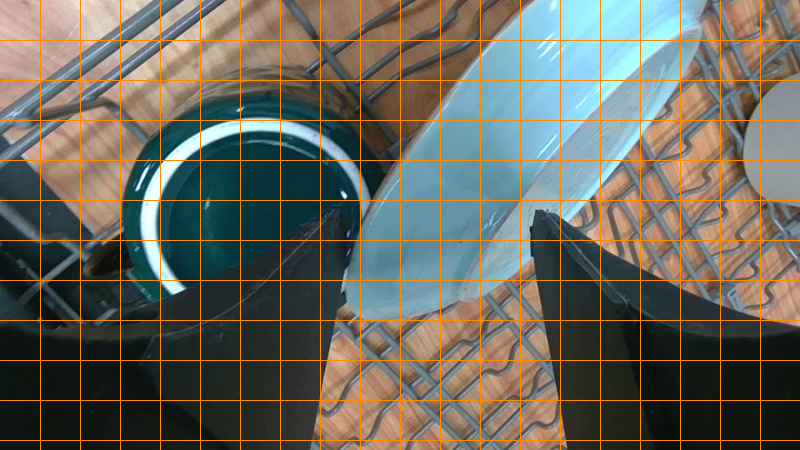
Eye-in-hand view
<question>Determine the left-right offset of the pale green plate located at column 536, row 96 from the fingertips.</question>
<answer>right by 2.4cm</answer>
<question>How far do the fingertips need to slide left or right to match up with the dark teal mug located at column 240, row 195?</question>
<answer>left by 6.2cm</answer>
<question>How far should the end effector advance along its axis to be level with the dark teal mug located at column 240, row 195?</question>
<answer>1.0cm</answer>
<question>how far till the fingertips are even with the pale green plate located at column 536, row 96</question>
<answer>1.0cm</answer>
